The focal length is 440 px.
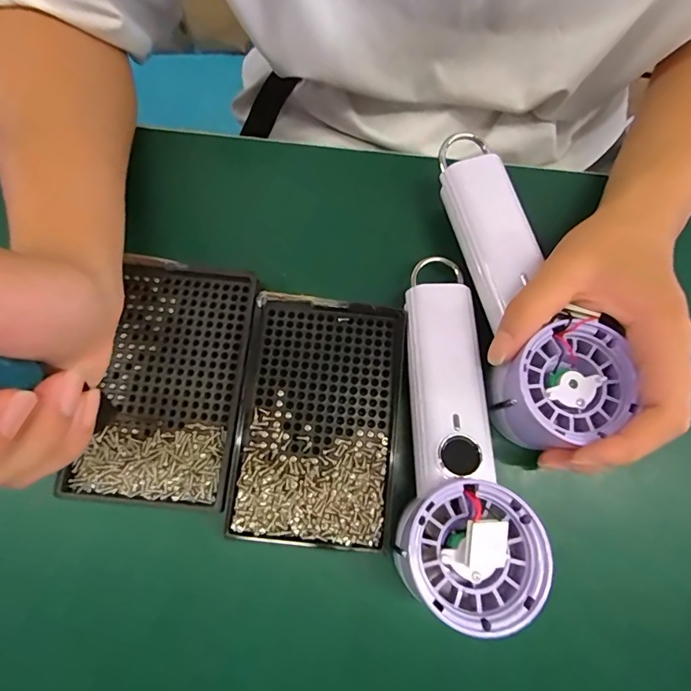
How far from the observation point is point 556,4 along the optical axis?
279mm

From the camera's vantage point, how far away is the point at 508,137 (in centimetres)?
38.2

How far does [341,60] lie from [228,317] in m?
0.202

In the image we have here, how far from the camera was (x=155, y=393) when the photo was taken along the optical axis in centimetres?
26.0

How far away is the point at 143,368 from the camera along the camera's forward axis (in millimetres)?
263

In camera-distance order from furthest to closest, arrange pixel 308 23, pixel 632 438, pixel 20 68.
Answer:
pixel 308 23
pixel 20 68
pixel 632 438

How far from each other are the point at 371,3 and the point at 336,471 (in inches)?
11.54

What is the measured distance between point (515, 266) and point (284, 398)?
153 mm

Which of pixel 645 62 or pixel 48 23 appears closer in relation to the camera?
pixel 48 23

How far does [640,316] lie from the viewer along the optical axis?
8.54 inches

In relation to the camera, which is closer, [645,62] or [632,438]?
[632,438]

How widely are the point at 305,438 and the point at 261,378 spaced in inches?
1.72

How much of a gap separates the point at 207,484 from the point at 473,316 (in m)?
0.178

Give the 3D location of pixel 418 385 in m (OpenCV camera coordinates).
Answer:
(0.041, 0.022, 0.245)

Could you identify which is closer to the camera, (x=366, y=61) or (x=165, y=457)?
(x=165, y=457)

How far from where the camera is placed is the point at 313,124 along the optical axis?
16.20 inches

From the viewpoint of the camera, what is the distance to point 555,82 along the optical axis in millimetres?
316

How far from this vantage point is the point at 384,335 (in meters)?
0.270

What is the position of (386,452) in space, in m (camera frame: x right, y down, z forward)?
(0.023, 0.061, 0.251)

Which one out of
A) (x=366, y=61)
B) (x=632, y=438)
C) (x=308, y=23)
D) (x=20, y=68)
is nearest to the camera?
(x=632, y=438)

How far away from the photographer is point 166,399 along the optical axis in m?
0.260

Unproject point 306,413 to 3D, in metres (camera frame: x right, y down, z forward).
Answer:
(-0.023, 0.040, 0.258)
